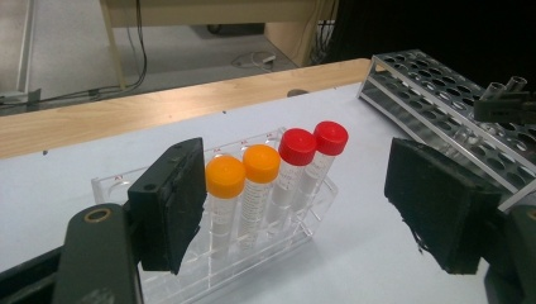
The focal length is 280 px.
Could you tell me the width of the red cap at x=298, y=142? 2.0 centimeters
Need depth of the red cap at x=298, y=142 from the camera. 15.5 centimeters
